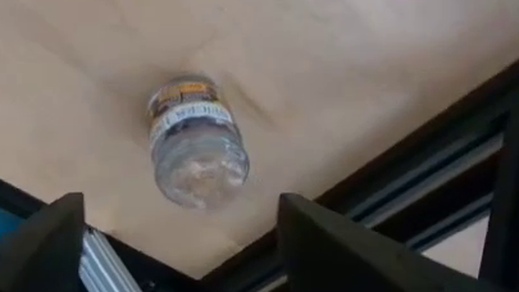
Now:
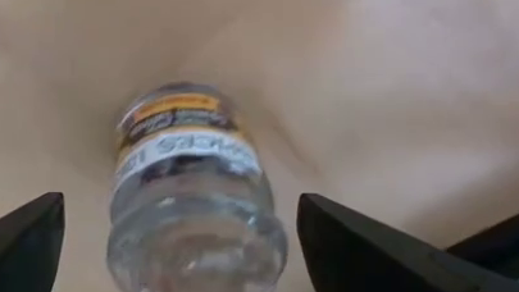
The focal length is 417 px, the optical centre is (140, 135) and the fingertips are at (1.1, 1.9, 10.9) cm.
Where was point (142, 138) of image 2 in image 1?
[165, 111]
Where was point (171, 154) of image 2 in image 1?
[183, 118]
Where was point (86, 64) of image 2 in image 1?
[126, 71]
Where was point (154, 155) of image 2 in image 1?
[174, 119]
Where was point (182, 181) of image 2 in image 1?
[190, 131]
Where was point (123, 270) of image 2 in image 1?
[164, 183]
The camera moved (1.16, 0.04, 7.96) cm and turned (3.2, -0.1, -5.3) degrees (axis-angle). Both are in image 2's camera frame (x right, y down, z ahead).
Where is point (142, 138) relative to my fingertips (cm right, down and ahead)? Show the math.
Same point in image 1: (165, 111)
Lens distortion: small
Corrected for the turn = (165, 111) rotated by (-3.2, 0.1, 5.3) degrees = (167, 137)
Parallax in x = 167 - 142 = 25 px
Pixels from centre = 167 - 140 = 27 px
Depth = (focal length × move right - pixels from centre × move ahead) / parallax = (417 × 1.16 - 27 × 7.96) / 25 = (483.72 - 214.92) / 25 = 268.8 / 25 = 10.8 cm
Right of the camera = (x - centre x) × depth / focal length = (142 - 140) × 10.8 / 417 = 0.1 cm
Down from the camera = (y - centre y) × depth / focal length = (138 - 135) × 10.8 / 417 = 0.1 cm
Offset = (right, down, depth) - fingertips = (0.1, 0.1, 10.8) - (1.1, 1.9, 10.9) = (-1.0, -1.8, -0.1) cm
Is that point where the fingertips would close? maybe
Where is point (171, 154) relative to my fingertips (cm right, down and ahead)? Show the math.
Same point in image 1: (183, 118)
Lens distortion: small, but the parallax is too slight for a reliable depth
Depth ≈ 9.0 cm
Right of the camera = (x - centre x) × depth / focal length = (171 - 140) × 9.0 / 417 = 0.7 cm
Down from the camera = (y - centre y) × depth / focal length = (154 - 135) × 9.0 / 417 = 0.4 cm
Offset = (right, down, depth) - fingertips = (0.7, 0.4, 9.0) - (1.1, 1.9, 10.9) = (-0.4, -1.5, -1.9) cm
Is that point where the fingertips would close? no
